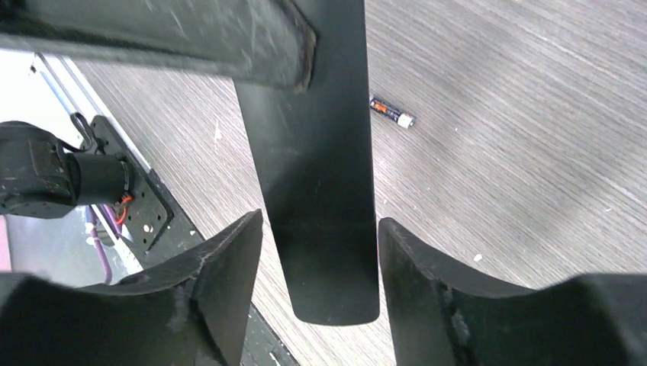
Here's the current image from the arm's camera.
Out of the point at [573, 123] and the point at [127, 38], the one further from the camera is the point at [573, 123].
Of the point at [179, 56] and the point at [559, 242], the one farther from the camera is the point at [559, 242].
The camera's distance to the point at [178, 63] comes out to 7.9cm.
